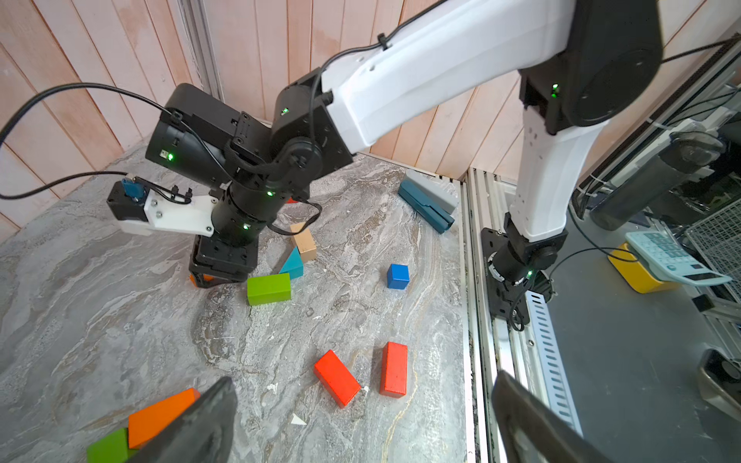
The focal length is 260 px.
gripper pushed 10 cm where it points... still short of the green block at (268,288)?

yes

Please say if the green block at (268,288) is on the left or right of the tool.

left

What left-right shift would put the TCP in line with the red wooden brick at (338,380), in centimetres? Use signs: + is right.

-3.2

How far does the arm still need to advance before the fingertips are even with the red wooden brick at (338,380), in centimetres?

15.2

